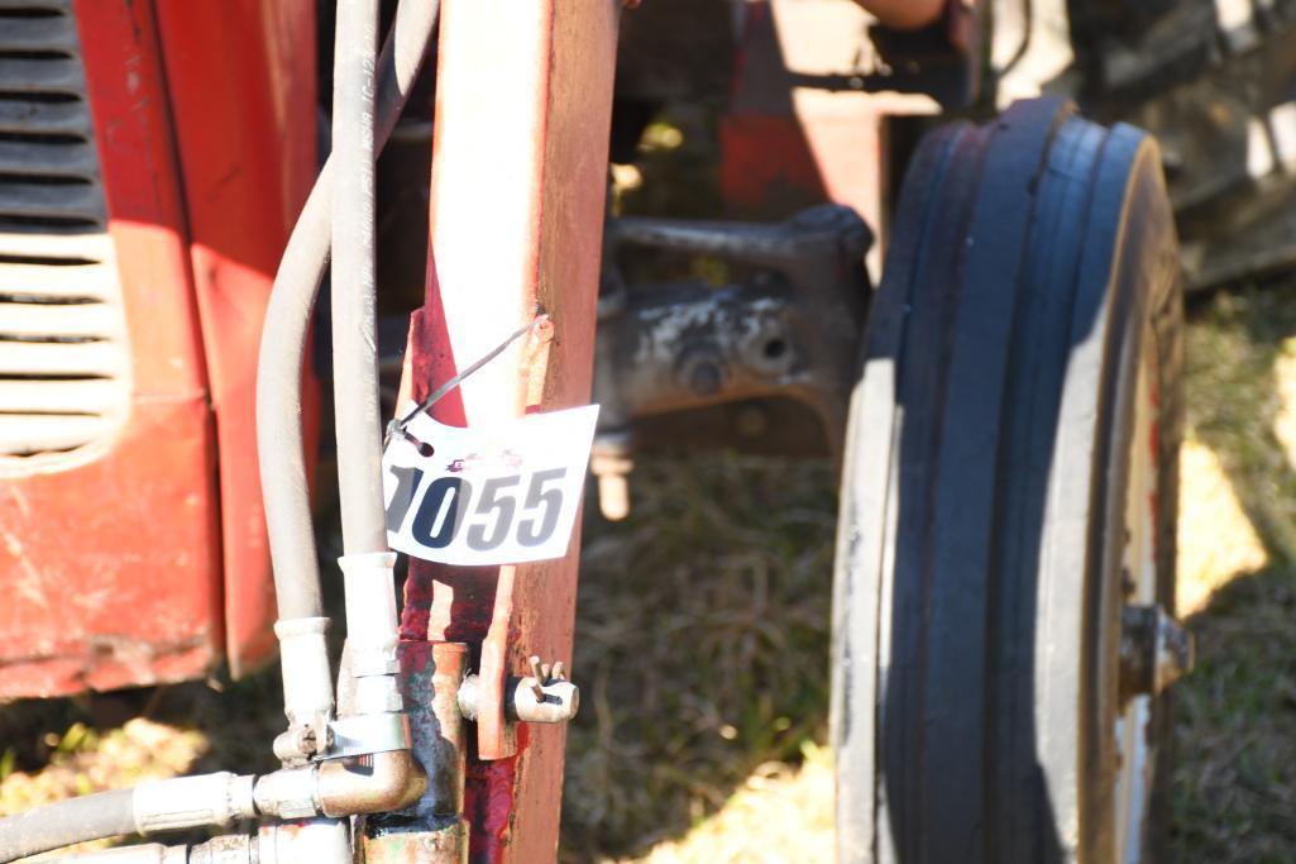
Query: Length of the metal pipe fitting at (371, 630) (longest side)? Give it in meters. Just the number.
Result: 0.08
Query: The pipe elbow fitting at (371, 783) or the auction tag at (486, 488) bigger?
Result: auction tag
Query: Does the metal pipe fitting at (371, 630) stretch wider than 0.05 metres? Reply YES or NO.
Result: NO
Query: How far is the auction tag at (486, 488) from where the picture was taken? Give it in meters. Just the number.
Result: 1.28
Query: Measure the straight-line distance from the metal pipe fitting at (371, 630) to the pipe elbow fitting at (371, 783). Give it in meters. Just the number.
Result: 0.08
